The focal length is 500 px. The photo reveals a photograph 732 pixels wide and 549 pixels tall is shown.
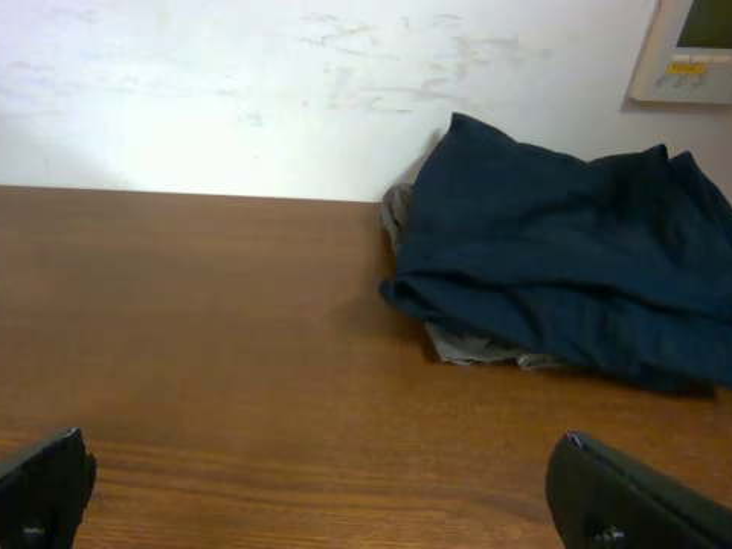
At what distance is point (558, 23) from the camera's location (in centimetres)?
53.8

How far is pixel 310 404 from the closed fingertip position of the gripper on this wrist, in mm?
245

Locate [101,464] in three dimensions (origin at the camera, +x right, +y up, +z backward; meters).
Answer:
(-0.154, -0.111, -0.275)

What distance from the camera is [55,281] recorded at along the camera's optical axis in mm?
425

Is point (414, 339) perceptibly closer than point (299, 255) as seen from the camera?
Yes

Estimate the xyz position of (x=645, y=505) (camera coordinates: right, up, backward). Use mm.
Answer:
(39, -32, -73)

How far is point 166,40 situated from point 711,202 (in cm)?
53.9

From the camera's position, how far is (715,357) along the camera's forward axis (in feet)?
1.135

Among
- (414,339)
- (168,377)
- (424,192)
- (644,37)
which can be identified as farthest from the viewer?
(644,37)

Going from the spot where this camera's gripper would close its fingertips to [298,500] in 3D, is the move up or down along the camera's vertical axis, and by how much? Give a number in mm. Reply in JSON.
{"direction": "down", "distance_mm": 90}

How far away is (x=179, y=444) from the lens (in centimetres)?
29.2

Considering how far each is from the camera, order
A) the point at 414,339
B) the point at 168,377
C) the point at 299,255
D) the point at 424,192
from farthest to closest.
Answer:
the point at 299,255
the point at 424,192
the point at 414,339
the point at 168,377

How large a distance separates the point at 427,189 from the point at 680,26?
1.120 feet

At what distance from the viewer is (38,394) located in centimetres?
31.3

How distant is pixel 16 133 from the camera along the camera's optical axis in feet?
1.826

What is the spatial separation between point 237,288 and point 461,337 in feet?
0.656

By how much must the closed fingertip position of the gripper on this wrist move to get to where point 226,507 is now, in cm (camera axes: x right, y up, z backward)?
(-6.7, -9.2, -16.8)

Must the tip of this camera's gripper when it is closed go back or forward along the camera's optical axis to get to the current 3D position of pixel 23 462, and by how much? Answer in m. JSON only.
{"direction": "back", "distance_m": 0.024}

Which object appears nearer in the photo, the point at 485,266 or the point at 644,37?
the point at 485,266

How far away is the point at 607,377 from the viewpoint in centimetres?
38.5

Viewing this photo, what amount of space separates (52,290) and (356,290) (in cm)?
27.2

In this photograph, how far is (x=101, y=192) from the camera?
59.3 cm

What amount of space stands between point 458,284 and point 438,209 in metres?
0.091

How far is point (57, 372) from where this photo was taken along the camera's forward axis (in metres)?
0.331

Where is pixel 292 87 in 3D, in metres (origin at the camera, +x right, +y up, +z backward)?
(-0.084, 0.211, -0.552)

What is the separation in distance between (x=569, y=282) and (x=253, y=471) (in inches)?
9.44

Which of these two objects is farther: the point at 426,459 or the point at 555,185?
the point at 555,185
